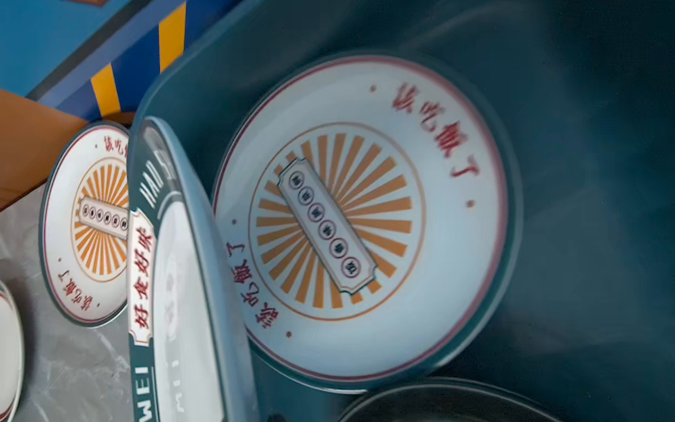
estimated depth of the white sunburst plate at (361, 225):
0.211 m
more distant of the point at (62, 139) / the point at (475, 185):
the point at (62, 139)
the point at (356, 57) z distance from camera:
0.216 m
distance between the point at (349, 361) and the white sunburst plate at (361, 225):
0.068 m
